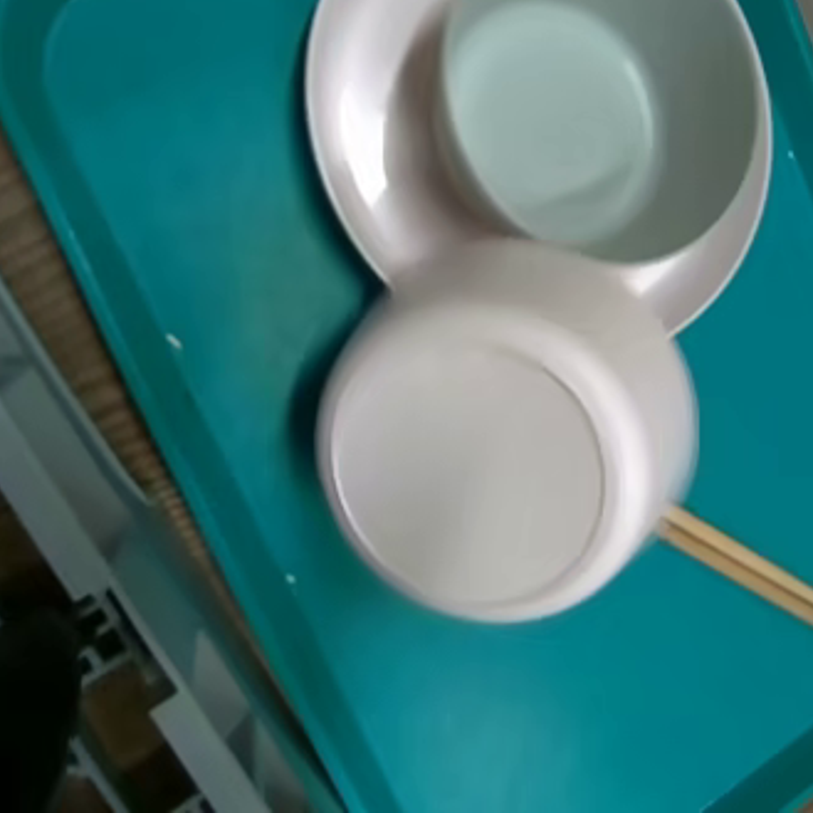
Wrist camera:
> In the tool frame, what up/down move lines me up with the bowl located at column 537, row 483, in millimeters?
Down: 29 millimetres
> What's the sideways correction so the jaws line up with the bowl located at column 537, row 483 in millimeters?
Right: 17 millimetres
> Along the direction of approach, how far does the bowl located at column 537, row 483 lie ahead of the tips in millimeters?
Approx. 80 millimetres
